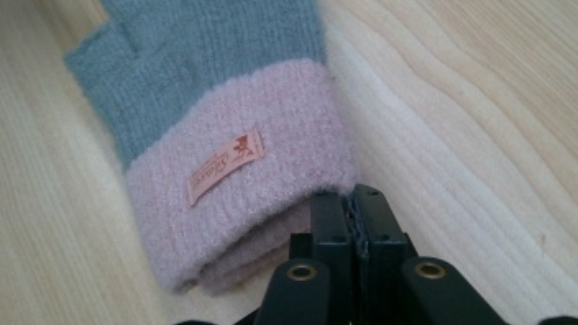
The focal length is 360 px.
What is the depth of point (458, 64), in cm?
17.7
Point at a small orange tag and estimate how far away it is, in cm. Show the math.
Pixel: (224, 166)
Edge pixels: (189, 189), (260, 139)
Size in pixels = sqrt((260 - 189)**2 + (189 - 139)**2) = 87 px
Physical size ~ 3.4 cm
Depth = focal length * physical size / size in pixels = 360 * 3.4 / 87 = 14.1 cm
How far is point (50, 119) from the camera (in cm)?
17.8
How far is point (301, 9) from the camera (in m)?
0.168
